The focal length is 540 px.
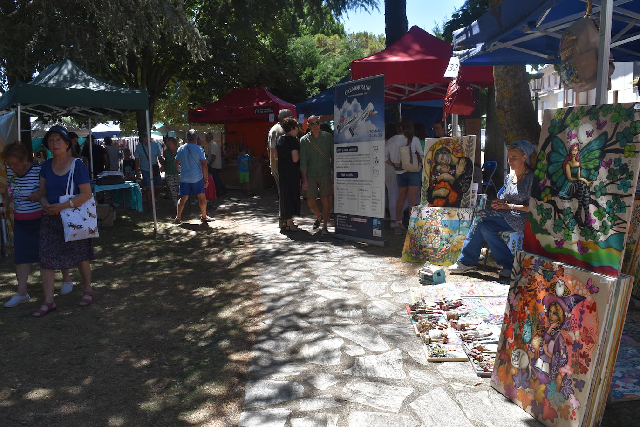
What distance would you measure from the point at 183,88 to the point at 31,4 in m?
23.7

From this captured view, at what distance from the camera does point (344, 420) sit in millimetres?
3174

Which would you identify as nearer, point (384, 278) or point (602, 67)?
point (602, 67)

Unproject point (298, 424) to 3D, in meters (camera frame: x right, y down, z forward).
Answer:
(-0.12, 1.23, 3.14)

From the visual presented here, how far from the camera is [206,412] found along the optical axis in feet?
11.0

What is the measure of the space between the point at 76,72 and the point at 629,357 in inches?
343

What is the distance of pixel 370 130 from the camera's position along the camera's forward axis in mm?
7633

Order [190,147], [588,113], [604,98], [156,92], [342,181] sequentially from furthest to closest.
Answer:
[156,92], [190,147], [342,181], [604,98], [588,113]

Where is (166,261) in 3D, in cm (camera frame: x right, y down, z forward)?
(-216, 67, 758)

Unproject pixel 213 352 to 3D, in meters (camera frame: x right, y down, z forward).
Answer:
(-0.85, 1.11, 4.31)

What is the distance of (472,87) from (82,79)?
676cm

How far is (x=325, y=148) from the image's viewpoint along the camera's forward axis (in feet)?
27.8

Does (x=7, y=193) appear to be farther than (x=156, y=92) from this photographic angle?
No

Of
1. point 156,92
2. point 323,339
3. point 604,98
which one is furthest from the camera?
point 156,92

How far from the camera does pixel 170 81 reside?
93.9 feet

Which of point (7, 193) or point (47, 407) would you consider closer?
point (47, 407)

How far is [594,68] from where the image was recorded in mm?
3881

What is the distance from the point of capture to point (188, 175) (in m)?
10.2

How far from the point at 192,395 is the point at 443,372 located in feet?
5.65

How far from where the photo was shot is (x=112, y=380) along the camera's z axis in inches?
153

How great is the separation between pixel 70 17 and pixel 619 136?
12204 mm

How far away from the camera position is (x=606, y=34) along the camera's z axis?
11.5 ft

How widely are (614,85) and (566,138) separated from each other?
31.1m
